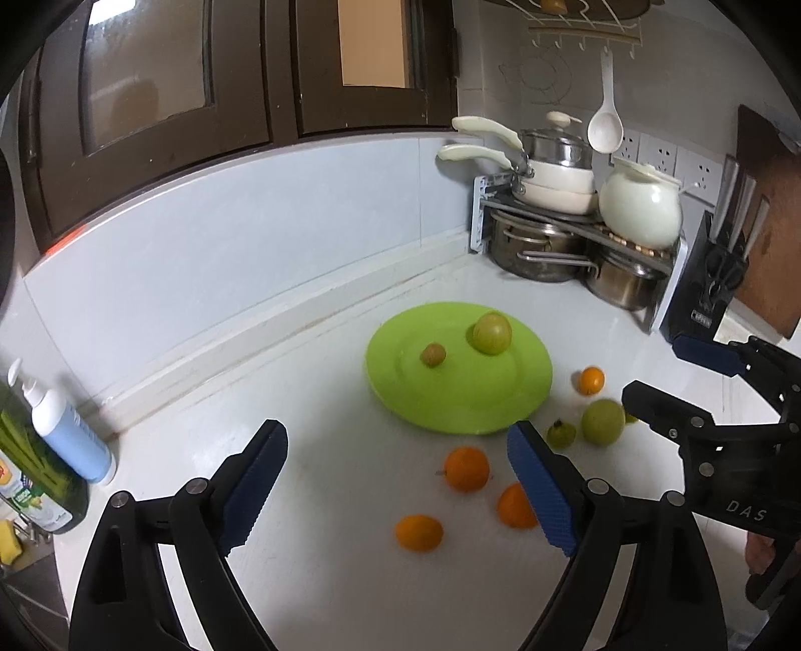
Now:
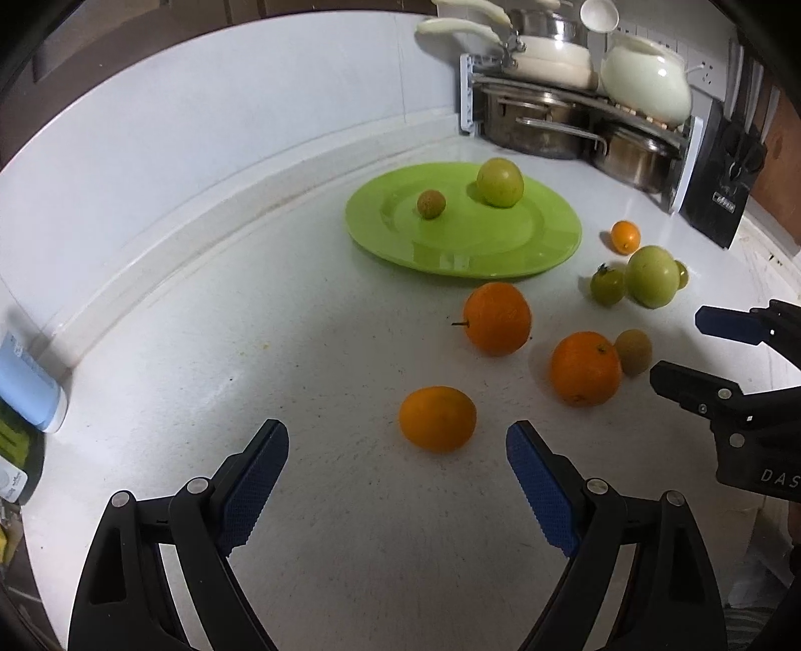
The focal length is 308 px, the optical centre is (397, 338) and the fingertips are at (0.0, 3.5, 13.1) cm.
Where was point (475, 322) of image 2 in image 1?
[452, 471]
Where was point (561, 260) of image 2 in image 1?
[533, 408]
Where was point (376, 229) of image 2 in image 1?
[388, 376]
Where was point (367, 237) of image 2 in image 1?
[380, 385]
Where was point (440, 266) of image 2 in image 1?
[434, 419]
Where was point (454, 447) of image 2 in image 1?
[432, 548]
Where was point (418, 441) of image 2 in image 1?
[406, 544]
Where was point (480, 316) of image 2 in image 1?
[456, 470]
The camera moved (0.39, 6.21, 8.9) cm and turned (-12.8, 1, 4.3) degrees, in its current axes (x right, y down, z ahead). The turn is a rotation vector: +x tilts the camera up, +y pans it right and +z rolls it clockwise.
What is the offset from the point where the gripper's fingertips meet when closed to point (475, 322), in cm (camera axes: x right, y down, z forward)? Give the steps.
In image 1: (452, 471)
Lens distortion: too large to triangulate
Depth by eye ≈ 16.2 cm
Right of the camera = (x - centre x) · depth / focal length = (475 - 397) · 16.2 / 308 = 4.1 cm
Down from the camera = (y - centre y) · depth / focal length = (322 - 338) · 16.2 / 308 = -0.8 cm
From the fingertips = (right, down, depth) - fingertips = (4.1, -0.8, 16.2) - (0.0, 3.5, 13.1) = (4.1, -4.3, 3.1) cm
Between the fingers? no
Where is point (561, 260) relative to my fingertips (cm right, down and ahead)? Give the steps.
In image 1: (533, 408)
Lens distortion: too large to triangulate
Depth by eye ≈ 20.4 cm
Right of the camera ≈ 12.5 cm
Down from the camera ≈ -5.9 cm
From the fingertips = (right, down, depth) - fingertips = (12.5, -5.9, 20.4) - (0.0, 3.5, 13.1) = (12.5, -9.4, 7.3) cm
Between the fingers? no
